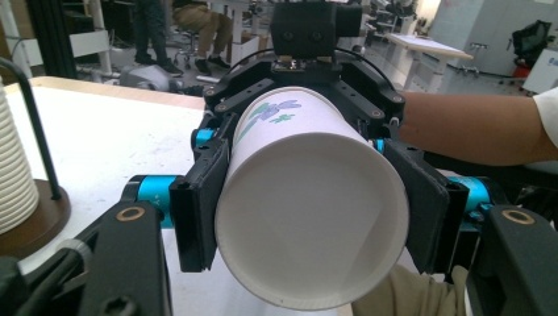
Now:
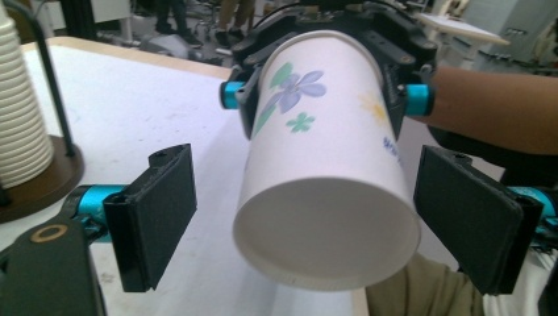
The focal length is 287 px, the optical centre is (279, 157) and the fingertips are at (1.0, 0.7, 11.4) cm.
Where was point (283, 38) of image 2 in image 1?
[256, 85]
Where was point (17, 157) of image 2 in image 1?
[5, 204]
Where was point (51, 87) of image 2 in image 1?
[35, 129]
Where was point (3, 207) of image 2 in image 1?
out of view
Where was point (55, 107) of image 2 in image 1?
[40, 149]
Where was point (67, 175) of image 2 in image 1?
[54, 219]
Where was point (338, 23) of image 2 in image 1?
[311, 73]
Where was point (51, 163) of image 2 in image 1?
[37, 208]
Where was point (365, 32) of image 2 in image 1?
[336, 83]
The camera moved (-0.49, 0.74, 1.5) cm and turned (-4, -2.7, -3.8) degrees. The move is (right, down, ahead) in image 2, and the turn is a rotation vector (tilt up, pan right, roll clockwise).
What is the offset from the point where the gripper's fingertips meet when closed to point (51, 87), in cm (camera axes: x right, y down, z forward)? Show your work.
Match in image 1: (35, 129)
Lens distortion: small
With the camera's turn undone = (35, 129) rotated by (4, 2.7, 3.8) degrees = (58, 95)
Disparity in y = 95 − 87 = 8 px, too small to triangulate
Estimated depth ≈ 21.9 cm
Right of the camera ≈ -17.6 cm
Down from the camera ≈ -5.4 cm
From the fingertips = (right, down, depth) − fingertips = (-17.6, -5.4, 21.9) − (1.0, 0.7, 11.4) = (-18.6, -6.1, 10.5) cm
Would the fingertips close on that exact spot? no
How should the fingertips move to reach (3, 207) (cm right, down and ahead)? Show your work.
Match in image 1: out of view, so can't triangulate
Estimated depth ≈ 20.0 cm
Right of the camera ≈ -19.4 cm
Down from the camera ≈ 3.5 cm
From the fingertips = (right, down, depth) − fingertips = (-19.4, 3.5, 20.0) − (1.0, 0.7, 11.4) = (-20.4, 2.8, 8.6) cm
Would the fingertips close on that exact spot? no
